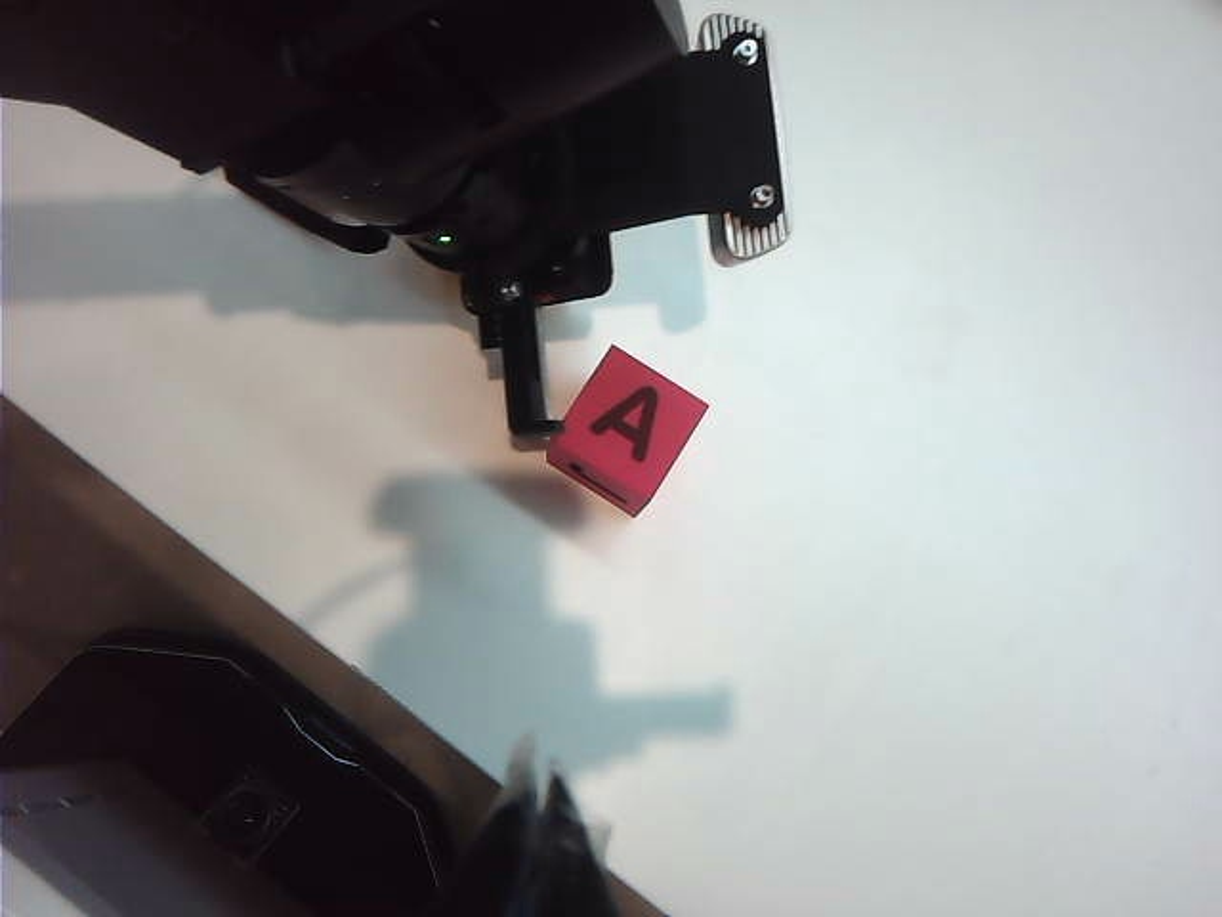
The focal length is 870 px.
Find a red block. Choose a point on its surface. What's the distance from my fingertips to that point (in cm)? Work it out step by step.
Where the fingertips would meet: at (540, 793), depth ≈ 9.6 cm
Red block: at (631, 421), depth ≈ 37.1 cm
Ahead = object depth − fingertip depth = 37.1 − 9.6 = 27.5 cm
Right of the fingertips ≈ 1.3 cm
Down from the fingertips ≈ -5.2 cm
Straight-line distance = √(ahead² + right² + down²) = √(27.5² + 1.3² + (-5.2)²) = 28.0 cm
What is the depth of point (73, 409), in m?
0.39
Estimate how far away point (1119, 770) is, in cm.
41.6
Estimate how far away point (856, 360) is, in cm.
44.3
